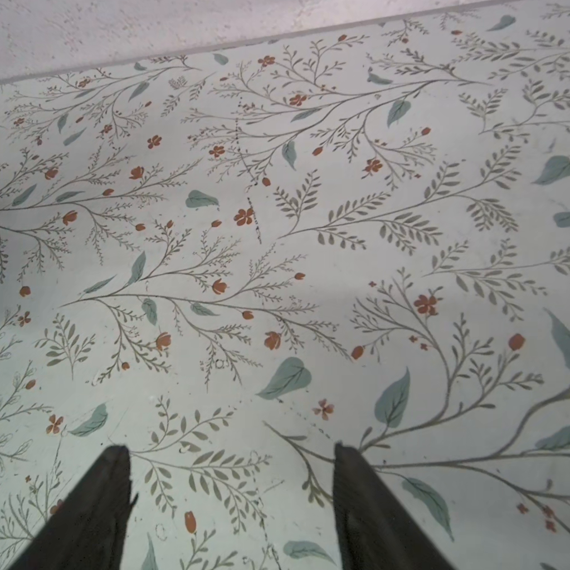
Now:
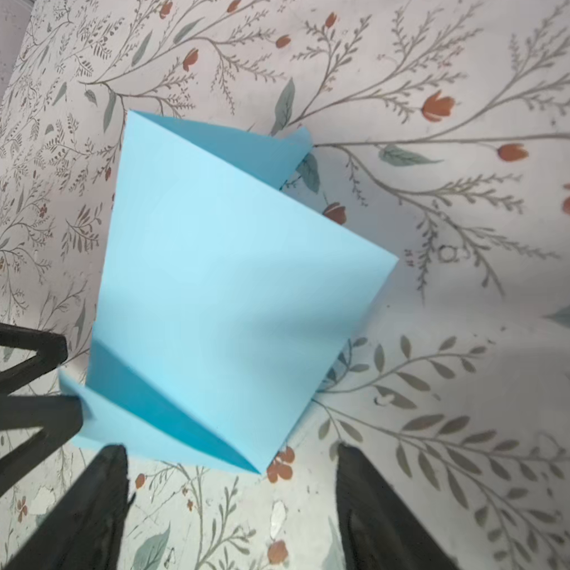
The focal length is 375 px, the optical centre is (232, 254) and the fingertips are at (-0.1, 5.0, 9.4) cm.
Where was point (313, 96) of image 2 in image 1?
[157, 266]
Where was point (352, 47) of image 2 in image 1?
[180, 243]
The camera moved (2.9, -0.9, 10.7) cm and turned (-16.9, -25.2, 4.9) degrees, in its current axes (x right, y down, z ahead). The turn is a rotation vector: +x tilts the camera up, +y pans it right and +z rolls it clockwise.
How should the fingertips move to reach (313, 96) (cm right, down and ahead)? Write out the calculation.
Same point in image 1: (157, 266)
Lens distortion: small, but non-square pixels can throw off triangulation
Depth by eye ≈ 17.9 cm
Right of the camera ≈ 3.9 cm
Down from the camera ≈ -7.1 cm
Offset = (right, down, depth) − fingertips = (3.9, -7.1, 17.9) − (-0.1, 5.0, 9.4) = (4.0, -12.1, 8.5) cm
Between the fingers? no
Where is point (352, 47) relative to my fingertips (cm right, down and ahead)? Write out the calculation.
Same point in image 1: (180, 243)
Lens distortion: small, but non-square pixels can throw off triangulation
Depth by eye ≈ 17.2 cm
Right of the camera ≈ 5.5 cm
Down from the camera ≈ -8.9 cm
Offset = (right, down, depth) − fingertips = (5.5, -8.9, 17.2) − (-0.1, 5.0, 9.4) = (5.6, -13.9, 7.8) cm
Between the fingers? no
